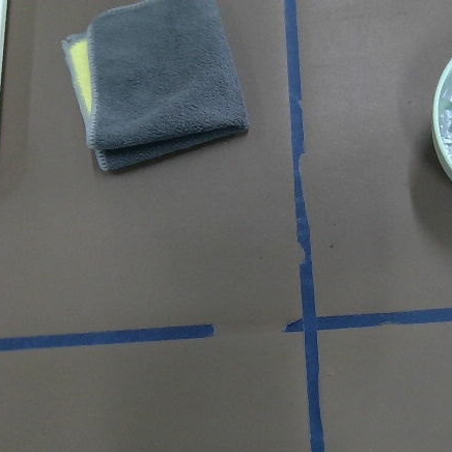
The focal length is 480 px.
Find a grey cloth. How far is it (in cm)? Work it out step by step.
Position in the image: (166, 88)
Edge pixels: (92, 95), (231, 56)
Span in the image = √((231 − 92)² + (95 − 56)²) = 144 px
True span ≈ 11.3 cm
Distance = focal length × true span / span in the image = 480 × 11.3 / 144 = 37.7 cm
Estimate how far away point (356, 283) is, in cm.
36.0
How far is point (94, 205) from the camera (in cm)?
37.8
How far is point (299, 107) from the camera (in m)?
0.383
